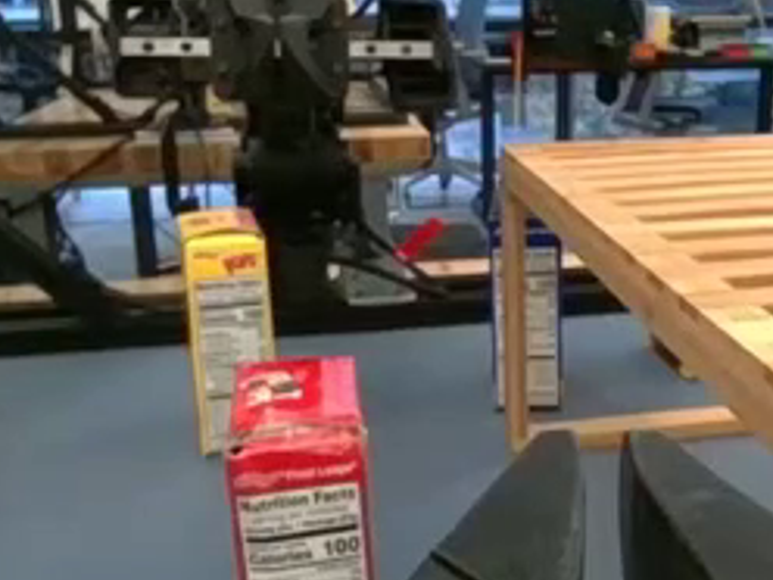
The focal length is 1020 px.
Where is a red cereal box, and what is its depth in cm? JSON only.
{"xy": [297, 472], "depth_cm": 30.4}
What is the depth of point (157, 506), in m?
0.540
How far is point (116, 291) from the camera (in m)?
0.817
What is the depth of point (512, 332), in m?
0.545
